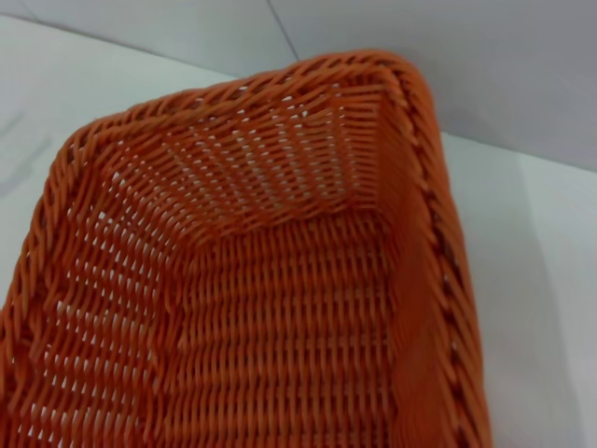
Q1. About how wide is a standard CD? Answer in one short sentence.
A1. A standard CD is about 12 centimetres across.

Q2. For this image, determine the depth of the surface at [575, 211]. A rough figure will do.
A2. 28 cm

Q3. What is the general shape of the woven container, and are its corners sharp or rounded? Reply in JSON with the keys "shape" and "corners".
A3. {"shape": "rectangular", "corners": "rounded"}

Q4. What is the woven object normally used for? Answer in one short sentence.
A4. It is normally used for holding or carrying things such as fruit or bread.

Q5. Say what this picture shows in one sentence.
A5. An empty orange woven basket sits on a white surface, seen from above at an angle.

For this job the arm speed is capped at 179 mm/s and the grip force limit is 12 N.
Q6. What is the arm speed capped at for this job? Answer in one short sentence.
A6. The arm speed is capped at 179 mm/s.

